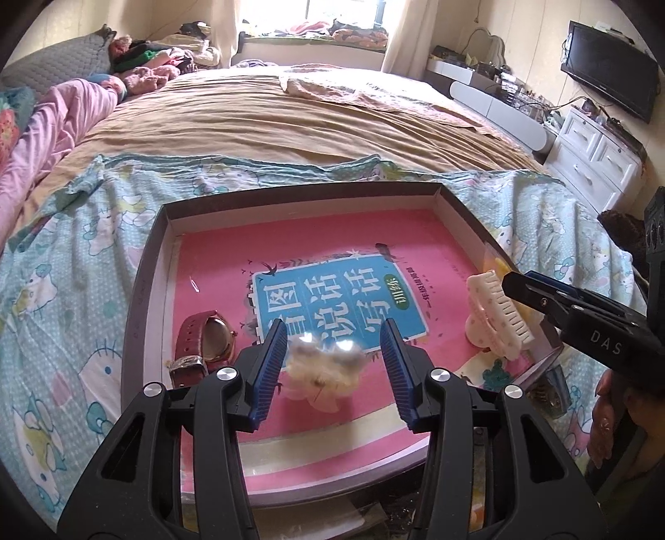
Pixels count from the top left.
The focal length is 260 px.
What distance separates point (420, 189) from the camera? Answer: Approximately 273 mm.
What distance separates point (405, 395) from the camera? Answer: Approximately 74 mm.
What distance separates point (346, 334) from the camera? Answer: Approximately 174 mm.
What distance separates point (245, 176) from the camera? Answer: Approximately 300 mm.
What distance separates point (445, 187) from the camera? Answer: Approximately 268 mm.
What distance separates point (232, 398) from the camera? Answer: Approximately 66 mm.
